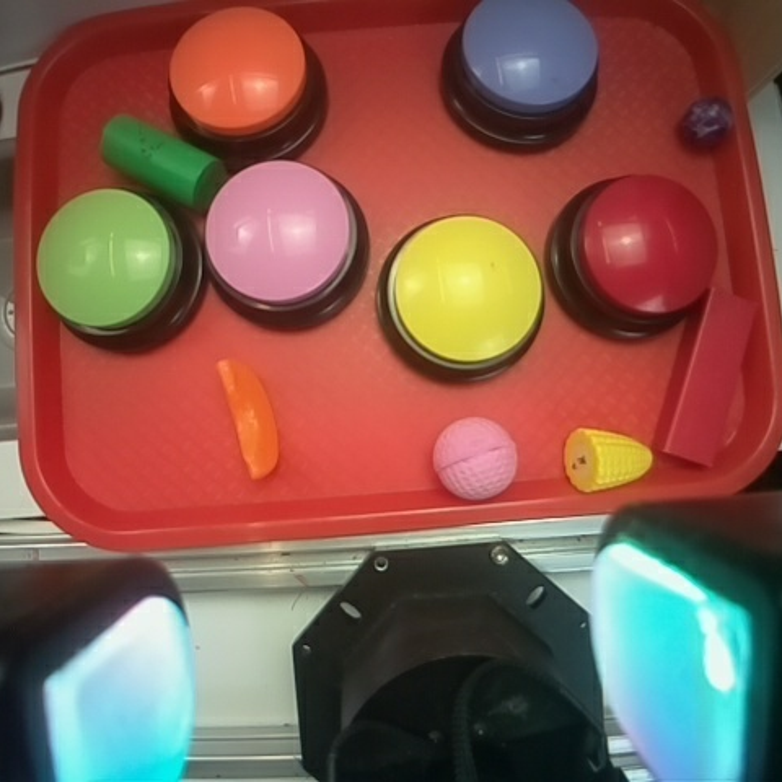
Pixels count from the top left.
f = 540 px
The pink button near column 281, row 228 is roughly 0.072 m across.
